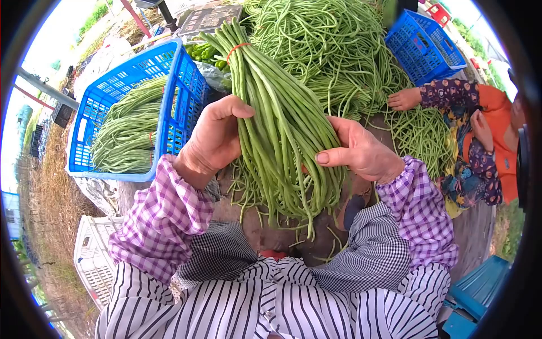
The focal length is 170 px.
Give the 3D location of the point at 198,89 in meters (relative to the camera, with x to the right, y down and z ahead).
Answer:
(-0.239, -0.278, 0.536)

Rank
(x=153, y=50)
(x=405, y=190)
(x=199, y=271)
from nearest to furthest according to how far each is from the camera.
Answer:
(x=405, y=190) → (x=199, y=271) → (x=153, y=50)

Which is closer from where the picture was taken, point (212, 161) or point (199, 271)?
point (212, 161)

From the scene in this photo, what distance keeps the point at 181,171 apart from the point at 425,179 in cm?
31.9

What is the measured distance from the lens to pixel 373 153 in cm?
17.8

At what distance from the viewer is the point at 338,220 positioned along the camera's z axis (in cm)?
56.3

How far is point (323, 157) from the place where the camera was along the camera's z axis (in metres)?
0.200

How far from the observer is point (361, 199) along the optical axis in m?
0.512

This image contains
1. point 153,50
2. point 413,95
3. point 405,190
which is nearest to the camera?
point 405,190

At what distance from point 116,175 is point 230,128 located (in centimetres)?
36.1

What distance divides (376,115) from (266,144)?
0.710 meters

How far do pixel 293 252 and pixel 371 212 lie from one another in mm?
370

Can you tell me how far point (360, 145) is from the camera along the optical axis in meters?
0.194

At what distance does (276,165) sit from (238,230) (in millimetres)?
222

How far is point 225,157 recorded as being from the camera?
0.213m

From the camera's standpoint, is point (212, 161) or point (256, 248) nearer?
point (212, 161)

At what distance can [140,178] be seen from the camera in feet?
1.052

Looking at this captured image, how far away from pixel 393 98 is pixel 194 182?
76.0 centimetres

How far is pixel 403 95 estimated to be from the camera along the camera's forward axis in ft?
1.553

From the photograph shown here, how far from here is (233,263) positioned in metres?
0.336

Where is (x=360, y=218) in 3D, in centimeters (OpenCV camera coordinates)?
(23.0, 12.3, 36.4)

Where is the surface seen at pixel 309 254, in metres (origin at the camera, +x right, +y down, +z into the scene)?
(0.168, 0.329, 0.593)

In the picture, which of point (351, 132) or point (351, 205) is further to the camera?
point (351, 205)
